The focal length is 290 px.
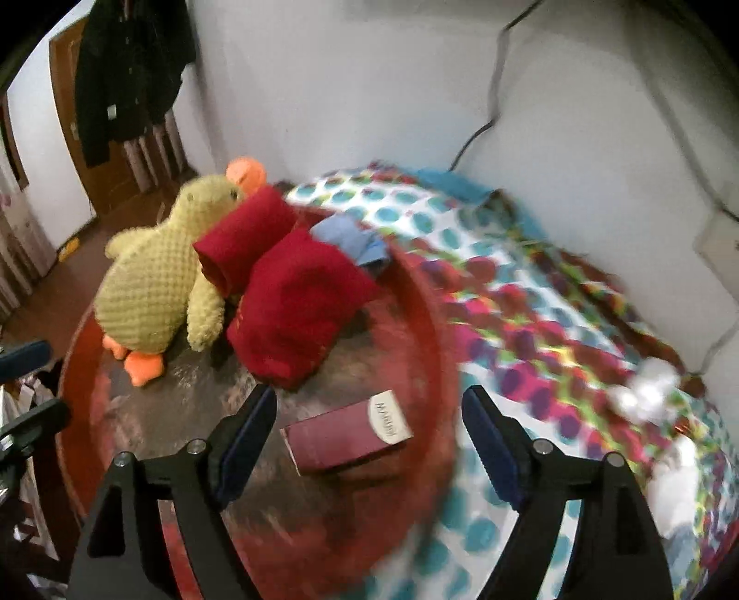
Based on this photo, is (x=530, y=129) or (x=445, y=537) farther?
(x=530, y=129)

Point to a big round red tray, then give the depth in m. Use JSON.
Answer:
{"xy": [430, 323], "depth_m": 0.210}

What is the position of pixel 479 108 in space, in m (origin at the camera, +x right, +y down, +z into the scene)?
(0.122, -0.225, 0.234)

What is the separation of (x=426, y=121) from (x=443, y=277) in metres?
0.220

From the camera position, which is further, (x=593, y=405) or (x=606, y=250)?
(x=606, y=250)

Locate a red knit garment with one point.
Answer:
[296,300]

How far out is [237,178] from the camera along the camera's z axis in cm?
27.9

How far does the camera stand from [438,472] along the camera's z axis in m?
0.150

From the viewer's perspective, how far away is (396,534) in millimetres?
127

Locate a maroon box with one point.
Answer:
(347, 436)

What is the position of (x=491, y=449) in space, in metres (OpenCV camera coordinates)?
(0.040, 0.043, 0.078)

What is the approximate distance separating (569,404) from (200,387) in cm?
28.9

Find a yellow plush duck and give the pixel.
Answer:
(153, 277)

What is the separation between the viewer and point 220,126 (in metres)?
0.755

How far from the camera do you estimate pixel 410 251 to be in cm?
26.1

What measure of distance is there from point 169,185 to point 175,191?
0.212 metres

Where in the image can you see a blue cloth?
(360, 240)

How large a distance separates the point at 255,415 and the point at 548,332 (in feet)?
0.752

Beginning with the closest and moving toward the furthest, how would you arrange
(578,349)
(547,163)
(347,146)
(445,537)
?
(445,537)
(578,349)
(547,163)
(347,146)

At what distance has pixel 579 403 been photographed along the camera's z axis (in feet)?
0.556

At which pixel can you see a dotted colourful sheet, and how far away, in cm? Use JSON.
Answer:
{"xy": [531, 300], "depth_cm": 23.1}

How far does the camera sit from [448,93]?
0.245 meters

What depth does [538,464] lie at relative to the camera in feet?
0.199
